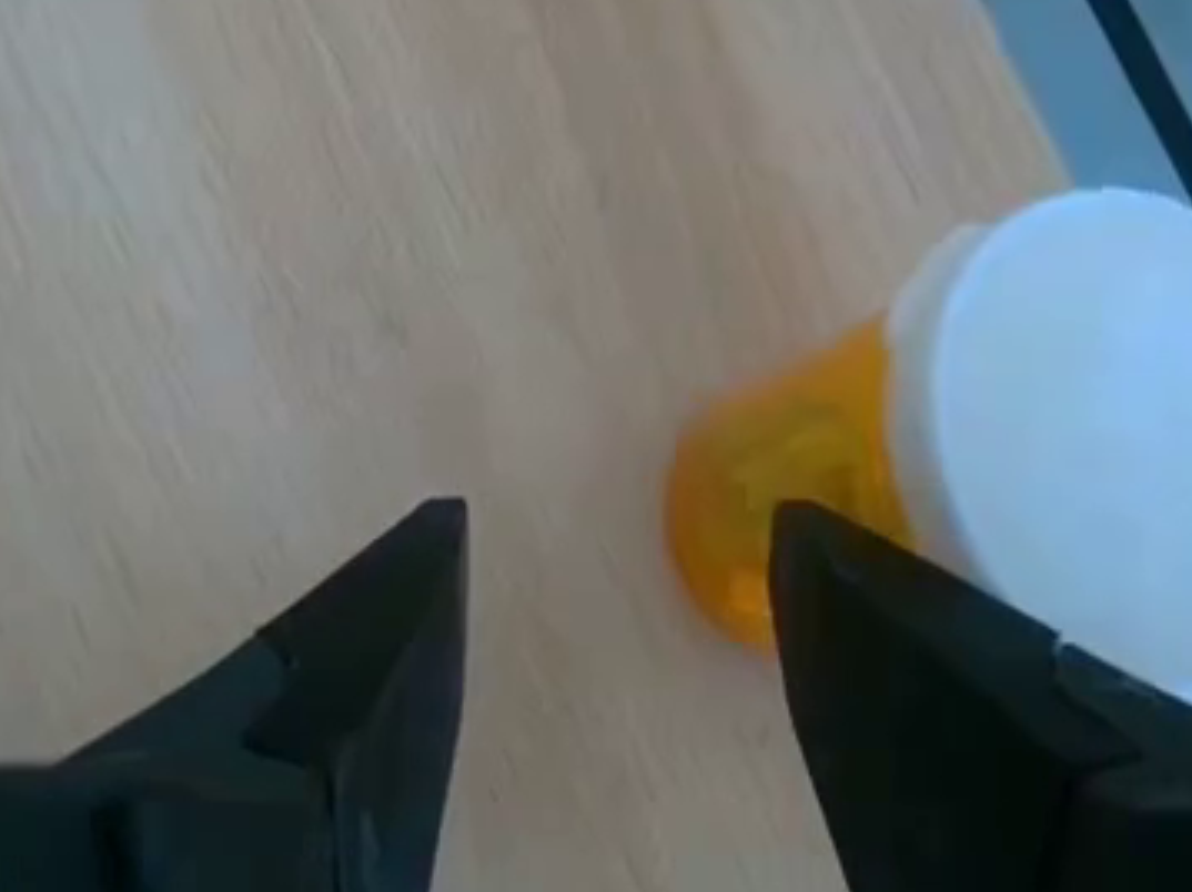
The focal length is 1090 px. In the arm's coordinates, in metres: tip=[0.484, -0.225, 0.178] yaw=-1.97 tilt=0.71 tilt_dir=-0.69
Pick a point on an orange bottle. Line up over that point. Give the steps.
Orange bottle: pixel (1017, 470)
Going straight down, the gripper lands at: (532, 605)
Error right in the picture: about 0.021 m
Error up in the picture: about 0.002 m
Picture right, in the arm's axes = (cos(yaw), sin(yaw)) = (cos(-1.97), sin(-1.97)) = (-0.389, -0.921)
Picture up, in the arm's axes = (-sin(yaw), cos(yaw)) = (0.921, -0.389)
Move = error right * picture right + error up * picture up = 0.021 * (-0.389, -0.921) + 0.002 * (0.921, -0.389) = (-0.006, -0.020) m
New position = tip + move = (0.484, -0.225) + (-0.006, -0.020) = (0.478, -0.245) m
Distance to move = sqrt((-0.006)^2 + (-0.020)^2) = 0.021 m
Lined up before the move (within 0.02 m)? 0.021 >= 0.02, so no
